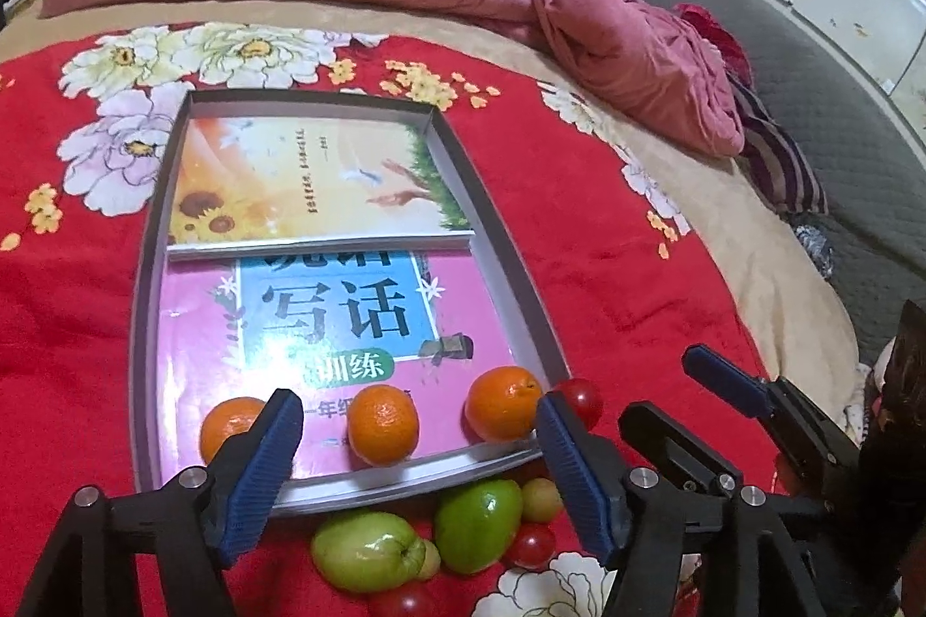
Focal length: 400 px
Question: Does the sunflower-covered book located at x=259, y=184 fall short of being as far from the camera as the orange located at x=382, y=413?
Answer: no

Question: Scanning this photo from top to bottom, which do you reach first, the sunflower-covered book or the orange located at x=382, y=413?
Answer: the sunflower-covered book

Question: If a sonar at the camera pinged, whose echo would come back last, the sunflower-covered book or the orange located at x=382, y=413?
Answer: the sunflower-covered book

Question: Which of the orange located at x=382, y=413 or the sunflower-covered book survives longer if the picture is cropped upward from its bottom?
Answer: the sunflower-covered book

Question: Suppose someone pokes the sunflower-covered book so it slides right in the picture; does it go away from the centre or toward the centre of the frame?
Answer: toward the centre

